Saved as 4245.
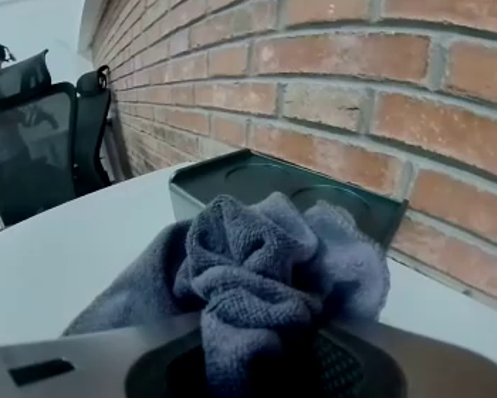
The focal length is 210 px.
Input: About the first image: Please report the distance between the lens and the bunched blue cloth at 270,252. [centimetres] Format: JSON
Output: {"value_cm": 7.8}
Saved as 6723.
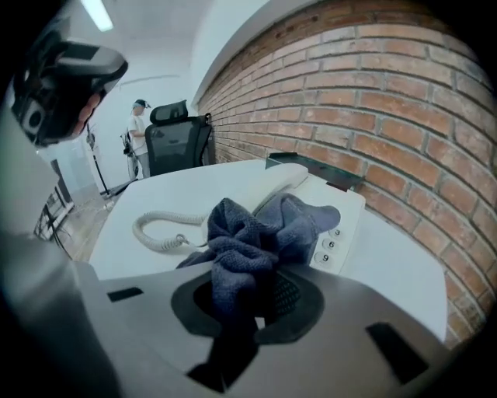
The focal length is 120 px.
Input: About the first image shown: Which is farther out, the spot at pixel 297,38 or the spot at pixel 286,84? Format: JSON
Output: {"value": "spot at pixel 286,84"}
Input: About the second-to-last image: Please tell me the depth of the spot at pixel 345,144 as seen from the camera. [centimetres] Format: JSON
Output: {"value_cm": 22.9}
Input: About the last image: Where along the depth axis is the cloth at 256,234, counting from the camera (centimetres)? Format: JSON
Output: {"value_cm": 7.9}
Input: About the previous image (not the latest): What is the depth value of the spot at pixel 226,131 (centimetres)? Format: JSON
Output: {"value_cm": 39.8}
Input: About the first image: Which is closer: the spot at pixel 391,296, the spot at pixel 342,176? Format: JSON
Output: {"value": "spot at pixel 391,296"}
